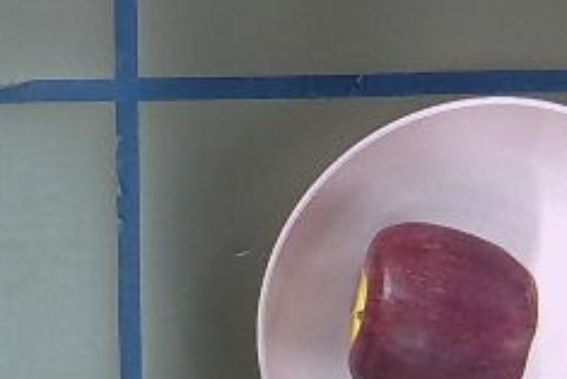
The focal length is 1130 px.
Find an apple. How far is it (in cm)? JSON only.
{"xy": [445, 310], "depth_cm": 43.2}
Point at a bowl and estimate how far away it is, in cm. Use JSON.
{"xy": [536, 177], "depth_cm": 49.2}
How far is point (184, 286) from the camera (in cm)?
50.9
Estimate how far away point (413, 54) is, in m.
0.490
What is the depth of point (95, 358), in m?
0.516
